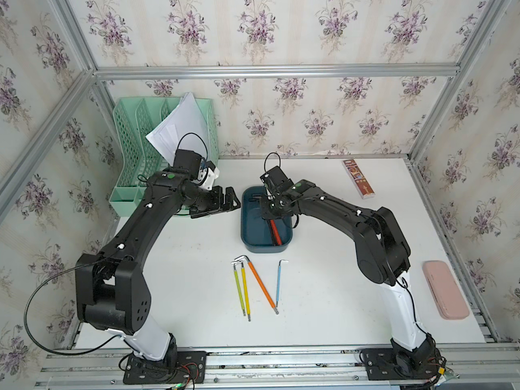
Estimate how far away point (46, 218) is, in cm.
78.4
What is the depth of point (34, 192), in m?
0.742
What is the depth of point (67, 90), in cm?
85.7
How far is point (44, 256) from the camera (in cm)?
77.2
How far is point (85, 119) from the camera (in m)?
0.906
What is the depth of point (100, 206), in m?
1.018
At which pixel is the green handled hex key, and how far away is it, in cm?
(233, 264), 92.8 cm
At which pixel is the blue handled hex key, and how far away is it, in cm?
(279, 267), 92.5 cm
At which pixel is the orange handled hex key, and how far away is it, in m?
(251, 266), 0.922 m
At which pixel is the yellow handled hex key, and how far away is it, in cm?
(245, 283), 88.8 cm
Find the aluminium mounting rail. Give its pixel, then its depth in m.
(255, 369), 0.758 m
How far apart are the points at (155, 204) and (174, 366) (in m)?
0.407
